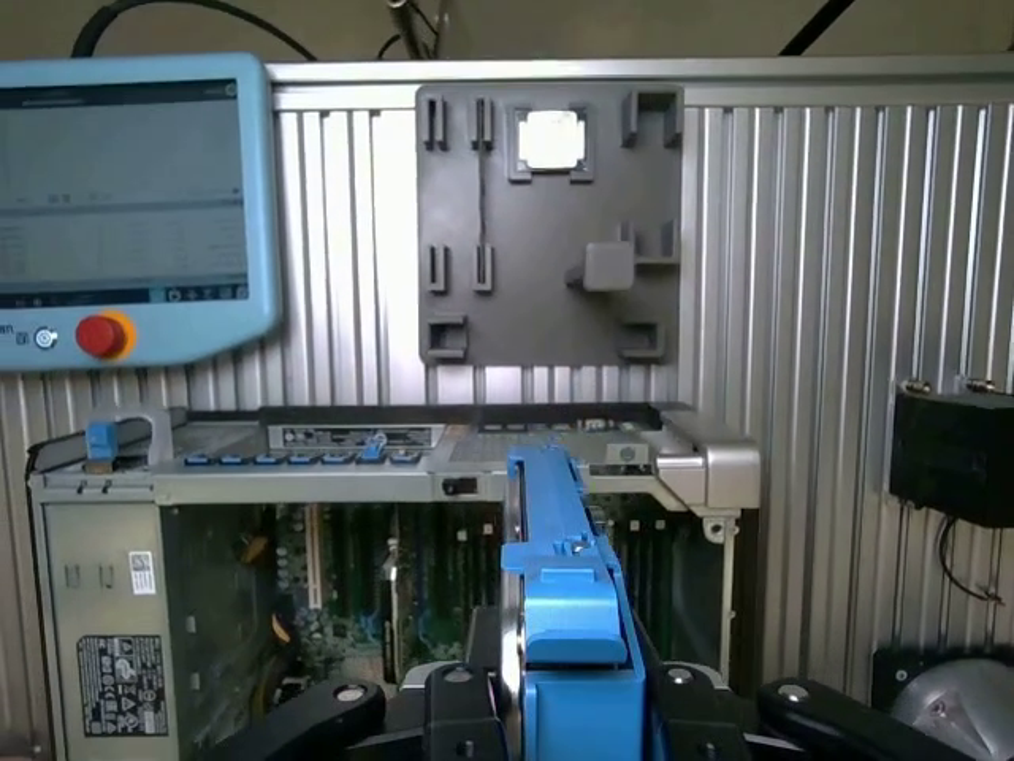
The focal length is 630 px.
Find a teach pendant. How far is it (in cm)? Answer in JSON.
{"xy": [129, 208], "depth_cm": 46.4}
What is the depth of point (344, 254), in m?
0.499
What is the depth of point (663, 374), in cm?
51.1
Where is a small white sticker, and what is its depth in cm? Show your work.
Position in the image: (140, 573)
Endpoints: (140, 550), (144, 594)
Size in the image = √((144 − 140)² + (594 − 550)²) = 44 px
True size ≈ 2.7 cm
Depth = focal length × true size / size in the image = 630 × 2.7 / 44 = 38.7 cm
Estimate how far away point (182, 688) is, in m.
0.376
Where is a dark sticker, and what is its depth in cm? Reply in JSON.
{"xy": [121, 687], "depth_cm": 36.6}
